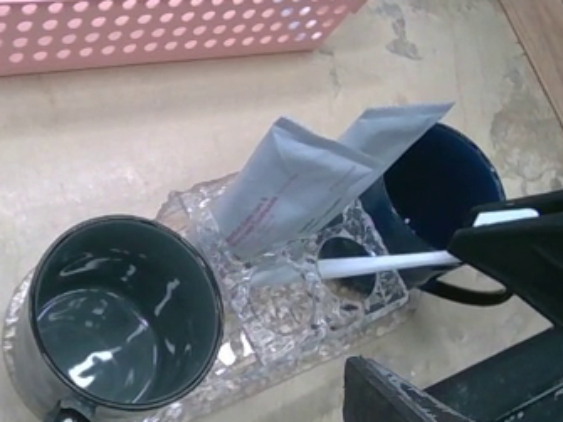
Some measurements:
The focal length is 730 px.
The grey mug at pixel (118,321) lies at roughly 0.390 metres from the camera.
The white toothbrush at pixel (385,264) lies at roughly 0.393 metres from the camera.
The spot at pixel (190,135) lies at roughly 0.484 metres from the camera.
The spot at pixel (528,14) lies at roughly 0.703 metres from the camera.
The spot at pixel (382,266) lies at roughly 0.392 metres from the camera.
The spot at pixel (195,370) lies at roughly 0.322 metres from the camera.
